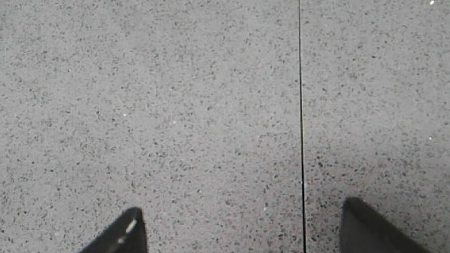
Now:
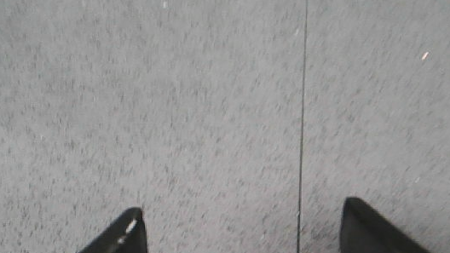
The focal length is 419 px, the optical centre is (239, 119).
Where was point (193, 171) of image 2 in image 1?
[185, 144]
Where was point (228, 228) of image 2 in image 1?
[227, 202]
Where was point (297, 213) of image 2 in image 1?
[301, 182]
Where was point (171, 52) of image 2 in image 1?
[152, 14]
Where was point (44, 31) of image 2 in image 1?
out of view
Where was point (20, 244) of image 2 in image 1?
[3, 231]
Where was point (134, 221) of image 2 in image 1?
on the gripper
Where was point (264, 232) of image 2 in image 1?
[266, 205]
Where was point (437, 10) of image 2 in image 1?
out of view
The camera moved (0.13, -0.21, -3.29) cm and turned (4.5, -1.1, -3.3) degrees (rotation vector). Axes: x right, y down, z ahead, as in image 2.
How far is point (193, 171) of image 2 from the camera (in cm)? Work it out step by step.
Match in image 1: (185, 144)
Lens distortion: small
Corrected for the turn = (185, 144) rotated by (-4.5, 1.1, 3.3) degrees = (190, 174)
Disparity in x = 190 - 193 = -3 px, too small to triangulate
Estimated depth: about 36.9 cm
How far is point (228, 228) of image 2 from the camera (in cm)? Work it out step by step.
Match in image 1: (227, 202)
Lens distortion: small
Corrected for the turn = (227, 202) rotated by (-4.5, 1.1, 3.3) degrees = (229, 236)
Disparity in y = 236 - 228 = 8 px, too small to triangulate
Estimated depth: about 34.3 cm
